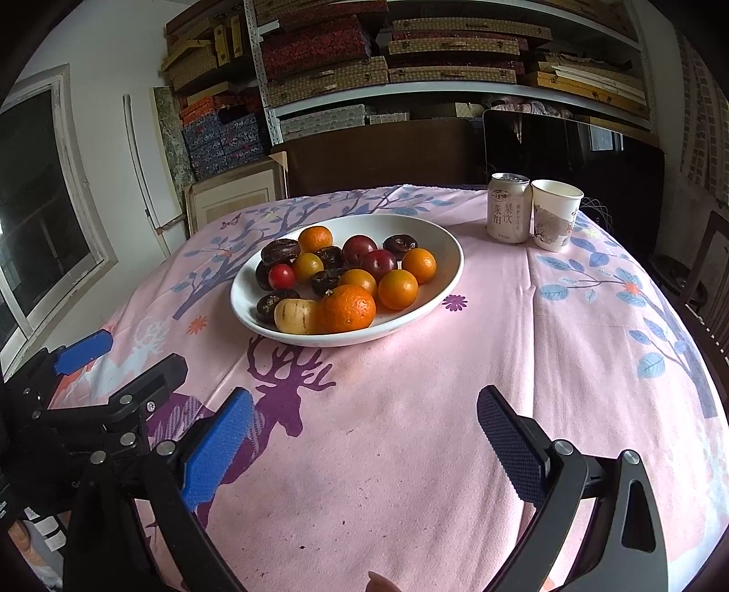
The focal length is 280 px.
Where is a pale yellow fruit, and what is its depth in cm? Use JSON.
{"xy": [296, 316], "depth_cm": 21.8}
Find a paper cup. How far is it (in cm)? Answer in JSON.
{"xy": [556, 214], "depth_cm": 27.4}
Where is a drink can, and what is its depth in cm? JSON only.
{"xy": [508, 207], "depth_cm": 31.3}
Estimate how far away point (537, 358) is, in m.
0.195
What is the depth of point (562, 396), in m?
0.162
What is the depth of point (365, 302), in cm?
21.3
